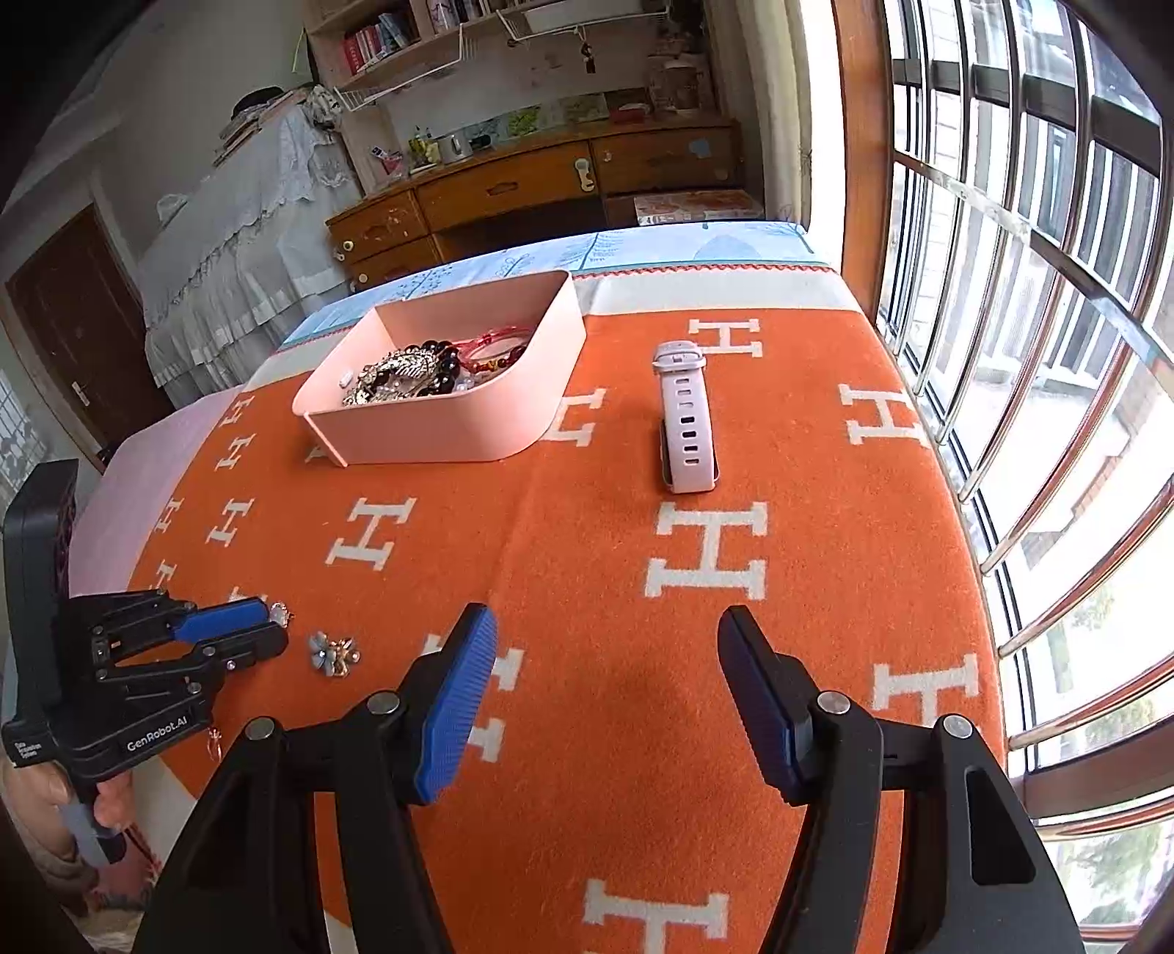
the pale pink watch width (real):
0.016 metres
the orange blanket located at <609, 780> → the pink tray located at <491, 422> length:
0.166 metres
the pale pink watch length estimate:
0.063 metres
estimated depth of the pink tray:
0.214 metres
